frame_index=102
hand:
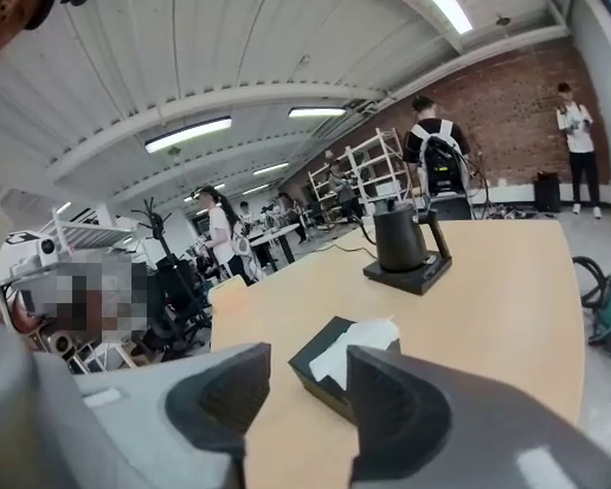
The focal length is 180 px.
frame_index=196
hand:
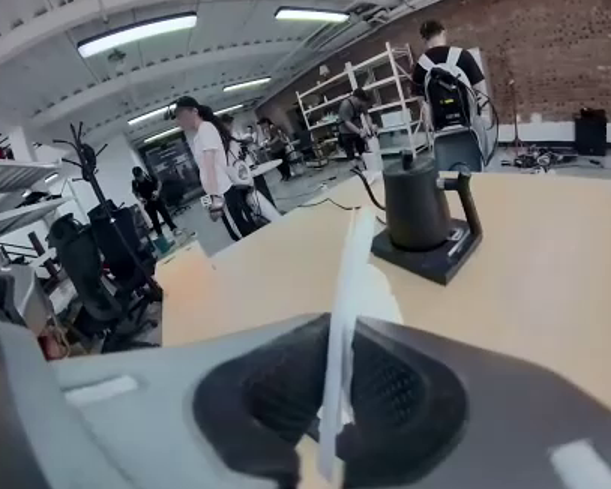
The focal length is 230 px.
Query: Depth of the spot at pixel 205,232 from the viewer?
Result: ~3544 millimeters
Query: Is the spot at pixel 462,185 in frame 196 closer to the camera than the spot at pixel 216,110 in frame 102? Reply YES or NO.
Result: YES
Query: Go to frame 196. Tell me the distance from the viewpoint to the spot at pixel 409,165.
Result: ~347 millimeters
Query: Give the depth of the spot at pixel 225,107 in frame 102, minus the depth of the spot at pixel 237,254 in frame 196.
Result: 1251 millimeters
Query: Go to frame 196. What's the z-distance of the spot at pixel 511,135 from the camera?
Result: ~2151 millimeters
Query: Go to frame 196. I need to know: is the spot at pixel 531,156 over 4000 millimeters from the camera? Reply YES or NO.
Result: NO
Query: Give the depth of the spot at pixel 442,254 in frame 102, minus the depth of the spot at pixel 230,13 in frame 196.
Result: -1521 millimeters
